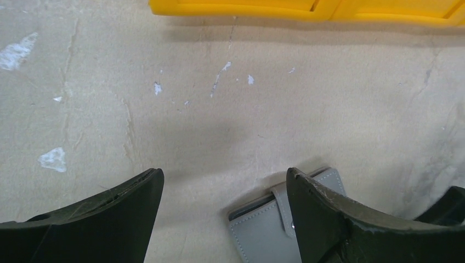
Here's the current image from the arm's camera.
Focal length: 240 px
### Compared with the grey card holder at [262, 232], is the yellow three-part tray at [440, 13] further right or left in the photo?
Right

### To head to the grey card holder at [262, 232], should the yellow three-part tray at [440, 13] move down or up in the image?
Down

